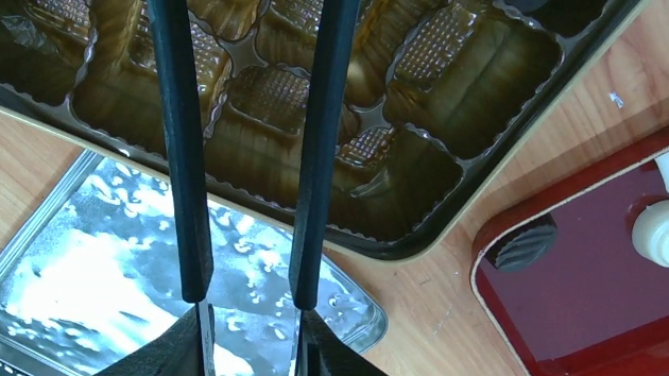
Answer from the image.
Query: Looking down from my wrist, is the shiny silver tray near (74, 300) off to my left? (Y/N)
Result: Y
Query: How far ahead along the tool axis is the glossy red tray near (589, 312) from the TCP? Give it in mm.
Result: 65
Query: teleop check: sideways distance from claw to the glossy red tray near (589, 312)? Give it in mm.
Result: 193 to the right
